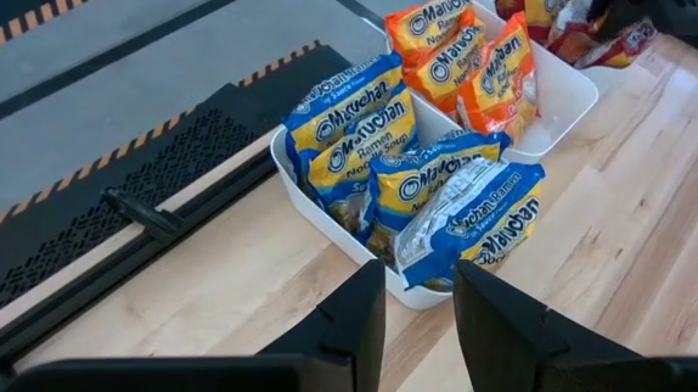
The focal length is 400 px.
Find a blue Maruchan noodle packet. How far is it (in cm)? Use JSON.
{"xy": [474, 219], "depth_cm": 28.0}
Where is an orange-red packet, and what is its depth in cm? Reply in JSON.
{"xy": [496, 94], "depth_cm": 37.6}
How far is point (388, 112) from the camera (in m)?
0.343
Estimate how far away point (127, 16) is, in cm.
167.4
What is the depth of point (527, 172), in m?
0.313
